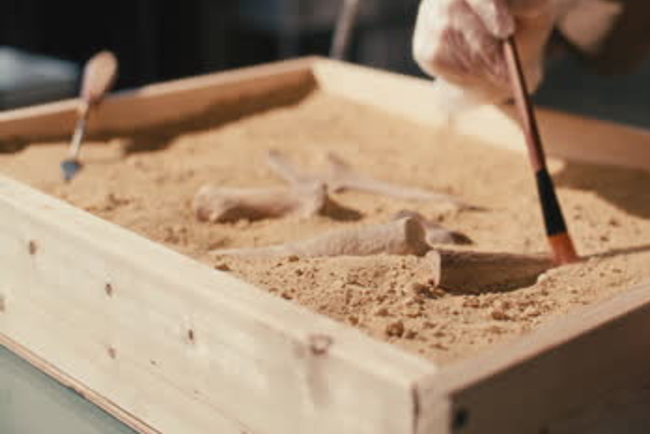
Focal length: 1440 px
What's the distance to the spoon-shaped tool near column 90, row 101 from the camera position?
1.336 m
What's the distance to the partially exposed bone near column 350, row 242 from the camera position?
1.073 m
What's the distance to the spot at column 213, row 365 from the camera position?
0.913 m
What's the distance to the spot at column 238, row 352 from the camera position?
0.893 m
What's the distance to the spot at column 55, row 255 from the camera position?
1.010 m
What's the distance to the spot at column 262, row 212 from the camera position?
1.174 m
